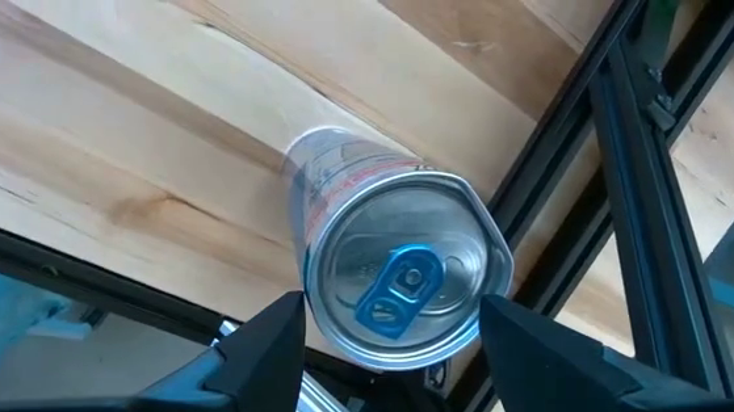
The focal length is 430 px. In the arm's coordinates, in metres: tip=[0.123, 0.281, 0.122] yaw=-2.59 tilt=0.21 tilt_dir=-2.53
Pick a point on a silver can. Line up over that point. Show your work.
Silver can: pixel (401, 248)
Going straight down, the gripper lands at: (405, 310)
Error right in the image ≈ -0.002 m
Error up in the image ≈ 0.018 m
Image right, in the arm's axes = (cos(yaw), sin(yaw)) = (cos(-2.59), sin(-2.59)) = (-0.852, -0.524)
Image up, in the arm's axes = (-sin(yaw), cos(yaw)) = (0.524, -0.852)
Move = error right · image right + error up · image up = -0.002 · (-0.852, -0.524) + 0.018 · (0.524, -0.852) = (0.011, -0.014) m
New position = tip + move = (0.123, 0.281) + (0.011, -0.014) = (0.134, 0.267) m
Distance to move = √(0.011² + (-0.014)²) = 0.018 m
Lined up before moving (within 0.02 m)? 0.018 < 0.02, so yes
